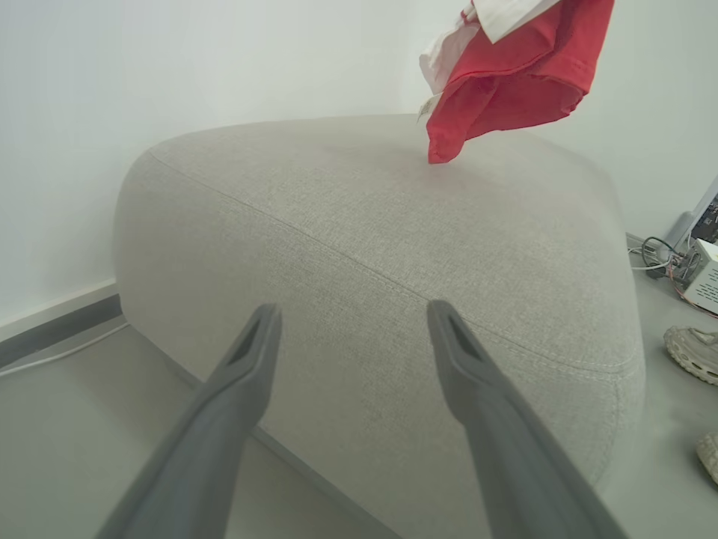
Q: The seat located at x=369, y=247 to point x=68, y=399, how far in inches?
A: 19.1 inches
Q: Depth order question: does the seat located at x=369, y=247 come after point x=203, y=336 going away from the camera?
A: No
Q: I need to know: is point x=693, y=385 over 70 inches from the camera?
A: No
Q: Can you tell how far point x=532, y=301 is from the camera in inches?
A: 10.5 inches
Q: point x=384, y=514 further from lens than point x=454, y=480
A: Yes
Q: How much distance separates the camera from point x=68, y=399 in inches?
A: 19.0 inches
Q: Could you estimate how far point x=196, y=346 is from the camera in inches?
A: 15.4 inches
